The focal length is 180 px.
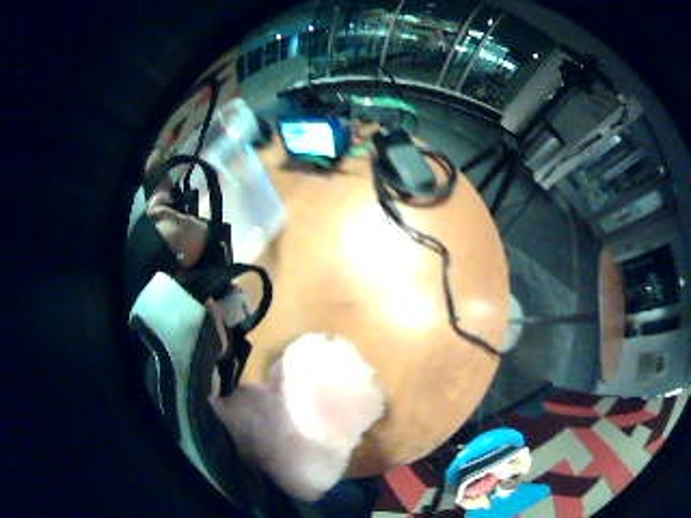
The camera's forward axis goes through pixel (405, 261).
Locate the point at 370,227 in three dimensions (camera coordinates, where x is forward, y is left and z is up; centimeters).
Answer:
(26.0, 5.2, 5.0)

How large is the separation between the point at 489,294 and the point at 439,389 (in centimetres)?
16.9

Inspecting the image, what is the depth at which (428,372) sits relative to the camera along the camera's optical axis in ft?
0.714

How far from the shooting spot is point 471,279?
0.267 metres

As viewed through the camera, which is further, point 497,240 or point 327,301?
point 497,240

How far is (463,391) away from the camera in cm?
21.7

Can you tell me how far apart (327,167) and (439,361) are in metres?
0.372

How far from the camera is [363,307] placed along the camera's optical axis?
0.226 metres

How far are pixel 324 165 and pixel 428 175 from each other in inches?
7.18

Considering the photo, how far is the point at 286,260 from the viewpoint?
0.723ft

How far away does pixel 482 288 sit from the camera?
0.268m

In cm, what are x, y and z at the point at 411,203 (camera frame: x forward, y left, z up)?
(28.3, -1.0, 9.5)

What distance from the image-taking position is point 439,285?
0.259 metres

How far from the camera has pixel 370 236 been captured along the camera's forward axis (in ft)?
0.841

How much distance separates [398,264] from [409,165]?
0.161m

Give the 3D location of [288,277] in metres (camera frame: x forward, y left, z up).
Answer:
(0.214, 0.165, -0.023)

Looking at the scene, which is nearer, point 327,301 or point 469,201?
point 327,301

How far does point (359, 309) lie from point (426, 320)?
9.3 centimetres

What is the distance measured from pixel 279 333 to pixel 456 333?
254 mm

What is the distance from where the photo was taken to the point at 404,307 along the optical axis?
0.237m
